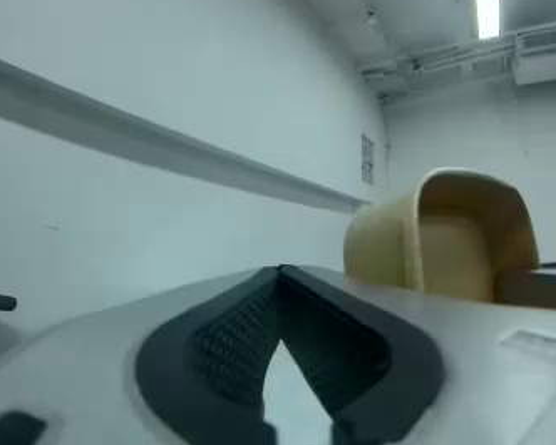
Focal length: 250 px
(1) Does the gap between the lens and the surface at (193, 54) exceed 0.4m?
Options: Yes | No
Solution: Yes
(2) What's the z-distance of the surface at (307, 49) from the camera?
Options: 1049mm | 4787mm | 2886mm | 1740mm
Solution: 1740mm
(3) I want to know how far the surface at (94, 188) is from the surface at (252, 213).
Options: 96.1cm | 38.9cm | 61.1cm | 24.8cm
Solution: 96.1cm
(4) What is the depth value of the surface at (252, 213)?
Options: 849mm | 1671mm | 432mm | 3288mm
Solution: 1671mm
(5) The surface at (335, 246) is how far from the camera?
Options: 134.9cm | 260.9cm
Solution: 260.9cm
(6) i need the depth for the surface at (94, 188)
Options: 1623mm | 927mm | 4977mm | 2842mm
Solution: 927mm
